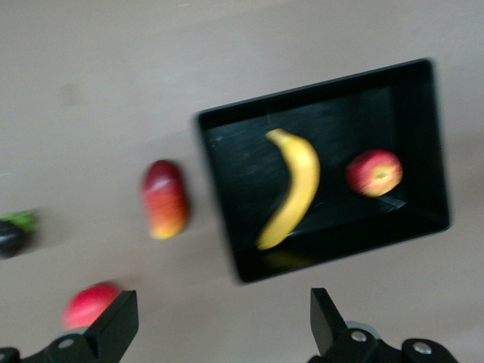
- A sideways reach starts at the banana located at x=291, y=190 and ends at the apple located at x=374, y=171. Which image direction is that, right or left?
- right
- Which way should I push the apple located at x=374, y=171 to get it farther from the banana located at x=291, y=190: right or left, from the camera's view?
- right
